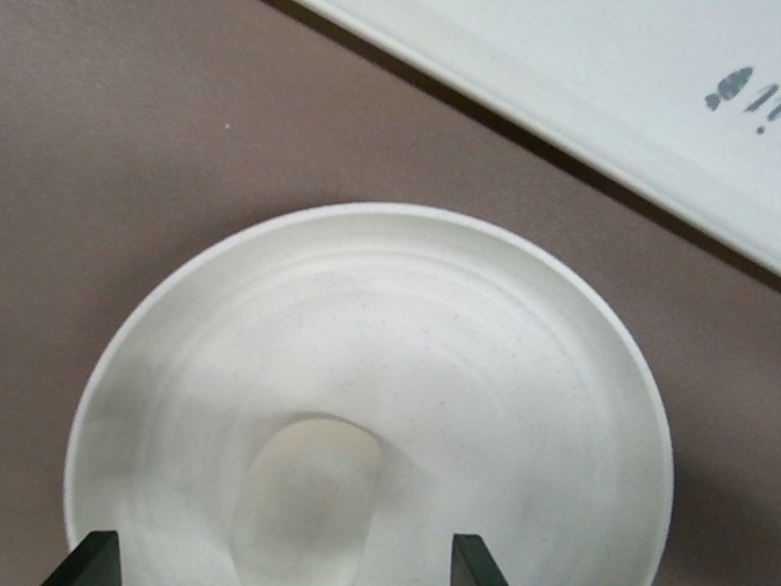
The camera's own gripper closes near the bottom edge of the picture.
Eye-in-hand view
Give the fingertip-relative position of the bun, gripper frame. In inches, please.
Move 0.2 in to the right, 0.2 in up and 1.0 in forward.

